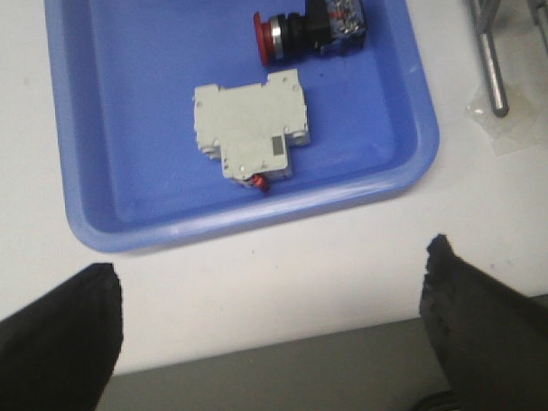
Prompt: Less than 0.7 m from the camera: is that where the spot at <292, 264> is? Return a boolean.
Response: True

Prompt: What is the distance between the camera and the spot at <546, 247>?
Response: ~0.294 m

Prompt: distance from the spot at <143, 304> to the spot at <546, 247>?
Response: ~0.280 m

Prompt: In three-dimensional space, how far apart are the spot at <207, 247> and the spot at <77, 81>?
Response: ~0.162 m

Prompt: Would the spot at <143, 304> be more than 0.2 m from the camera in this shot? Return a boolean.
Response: True

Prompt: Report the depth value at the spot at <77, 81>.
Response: ~0.338 m

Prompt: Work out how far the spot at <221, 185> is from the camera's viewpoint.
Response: ~0.329 m

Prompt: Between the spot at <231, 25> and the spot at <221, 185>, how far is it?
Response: ~0.130 m

